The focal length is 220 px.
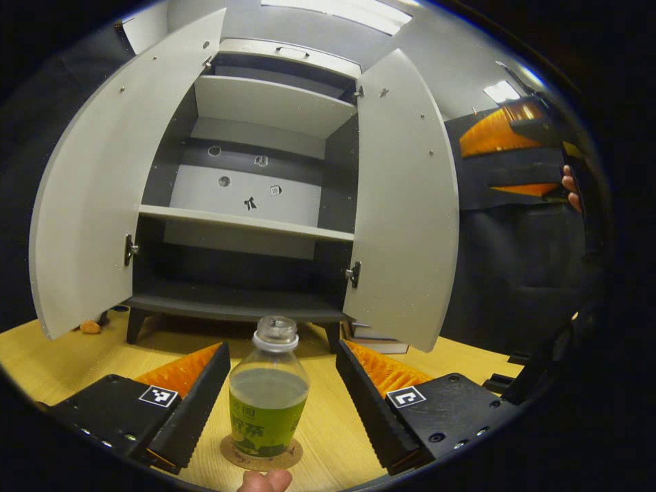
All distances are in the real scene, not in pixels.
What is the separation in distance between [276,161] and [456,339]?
4.084 feet

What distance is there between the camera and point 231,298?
0.46 metres

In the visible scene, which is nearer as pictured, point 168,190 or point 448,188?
point 448,188

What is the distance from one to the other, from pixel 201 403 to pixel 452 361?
0.65m

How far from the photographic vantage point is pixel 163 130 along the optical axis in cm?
28.6

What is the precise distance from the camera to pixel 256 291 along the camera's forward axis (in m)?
0.58

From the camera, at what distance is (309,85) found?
55.0 centimetres

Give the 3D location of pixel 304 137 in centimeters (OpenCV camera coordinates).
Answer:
(-6.5, -43.4, 67.8)

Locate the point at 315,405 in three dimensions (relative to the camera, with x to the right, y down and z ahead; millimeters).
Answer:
(-4, 312, 284)

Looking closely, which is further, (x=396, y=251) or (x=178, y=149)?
(x=178, y=149)

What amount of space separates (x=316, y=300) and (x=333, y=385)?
0.864 ft

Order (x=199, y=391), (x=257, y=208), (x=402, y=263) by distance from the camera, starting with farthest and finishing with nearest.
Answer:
(x=257, y=208) > (x=402, y=263) > (x=199, y=391)

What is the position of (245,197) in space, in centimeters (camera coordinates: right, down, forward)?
(-24.7, -17.0, 61.8)

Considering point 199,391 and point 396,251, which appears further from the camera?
point 396,251

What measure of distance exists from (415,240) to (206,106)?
712mm

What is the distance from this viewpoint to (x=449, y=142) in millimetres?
268

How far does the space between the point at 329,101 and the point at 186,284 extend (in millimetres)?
700

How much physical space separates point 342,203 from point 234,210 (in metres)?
0.32

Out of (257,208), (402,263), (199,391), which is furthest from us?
(257,208)

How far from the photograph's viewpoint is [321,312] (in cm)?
46.4

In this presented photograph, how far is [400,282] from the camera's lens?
13.53 inches

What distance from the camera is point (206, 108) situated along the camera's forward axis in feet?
1.58

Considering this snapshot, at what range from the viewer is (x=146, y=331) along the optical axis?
0.35m
